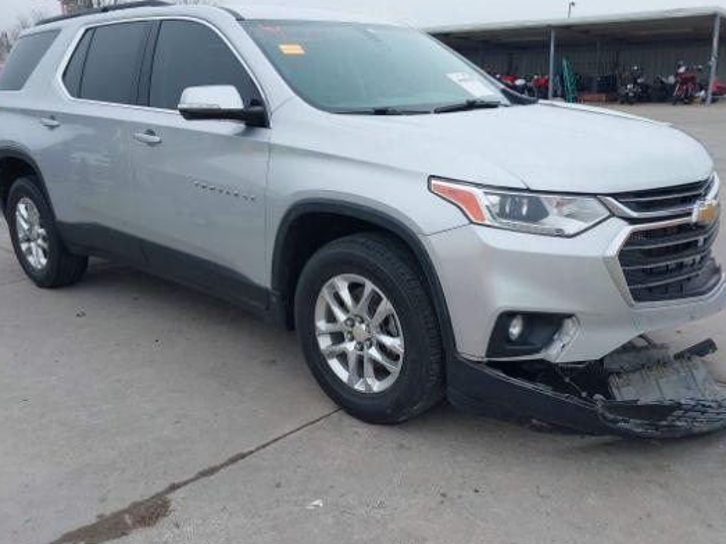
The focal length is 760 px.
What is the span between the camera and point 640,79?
32.9 meters

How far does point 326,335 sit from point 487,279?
3.40ft

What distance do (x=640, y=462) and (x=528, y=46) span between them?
1638 inches

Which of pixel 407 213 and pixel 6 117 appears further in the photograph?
pixel 6 117

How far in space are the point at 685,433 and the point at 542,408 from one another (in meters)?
0.60

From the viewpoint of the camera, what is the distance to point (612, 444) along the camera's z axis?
131 inches

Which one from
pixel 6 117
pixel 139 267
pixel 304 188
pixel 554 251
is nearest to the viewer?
pixel 554 251

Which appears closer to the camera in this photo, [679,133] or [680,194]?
[680,194]

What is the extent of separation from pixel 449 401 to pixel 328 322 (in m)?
0.70

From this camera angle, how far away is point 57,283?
5.88 meters

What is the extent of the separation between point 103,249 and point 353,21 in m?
2.21

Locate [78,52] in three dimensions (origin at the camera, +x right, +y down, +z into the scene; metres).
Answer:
(-1.95, -1.51, 5.27)

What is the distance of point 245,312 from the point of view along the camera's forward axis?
17.2 feet

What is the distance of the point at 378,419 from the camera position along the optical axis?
348cm

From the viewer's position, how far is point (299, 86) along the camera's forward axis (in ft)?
12.4

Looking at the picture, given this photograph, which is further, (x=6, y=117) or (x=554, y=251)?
(x=6, y=117)

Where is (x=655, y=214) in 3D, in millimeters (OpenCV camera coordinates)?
(1173, -231, 3017)

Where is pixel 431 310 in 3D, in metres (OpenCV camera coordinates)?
(0.28, 0.16, 3.15)

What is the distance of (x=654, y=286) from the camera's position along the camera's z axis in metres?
3.06

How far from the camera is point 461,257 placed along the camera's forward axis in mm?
2927

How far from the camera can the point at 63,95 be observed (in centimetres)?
526

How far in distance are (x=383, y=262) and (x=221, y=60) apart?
1620 mm

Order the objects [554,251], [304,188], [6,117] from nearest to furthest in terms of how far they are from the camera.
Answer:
[554,251] < [304,188] < [6,117]
